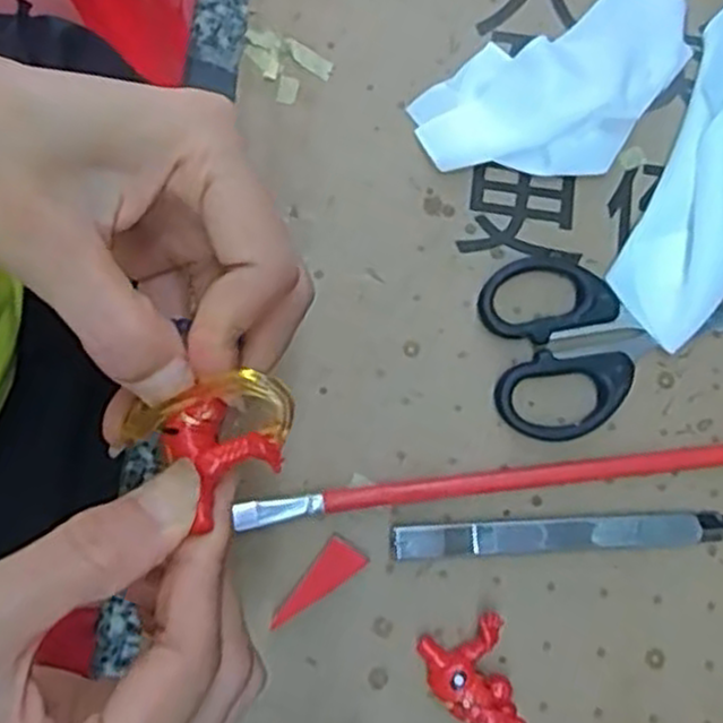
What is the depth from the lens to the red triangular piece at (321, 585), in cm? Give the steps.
Opposite edges: (341, 538), (273, 630)
Real span across the line of sight ≈ 4.1 cm
Span in the image = √((341 - 273)² + (630 - 538)²) = 114 px
Focal length ≈ 850 px
Depth = focal length × real span / span in the image = 850 × 4.1 / 114 = 30.6 cm
